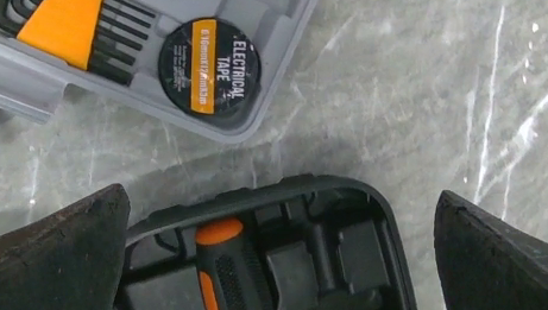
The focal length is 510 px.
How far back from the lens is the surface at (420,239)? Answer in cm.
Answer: About 29.6 cm from the camera.
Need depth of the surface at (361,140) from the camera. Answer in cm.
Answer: The depth is 27.5 cm.
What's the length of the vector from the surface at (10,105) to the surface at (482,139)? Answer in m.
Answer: Just about 0.239 m.
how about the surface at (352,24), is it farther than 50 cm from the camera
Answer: Nope
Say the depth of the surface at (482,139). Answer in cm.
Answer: About 29.0 cm from the camera.
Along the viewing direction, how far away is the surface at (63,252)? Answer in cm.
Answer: 10.9 cm.
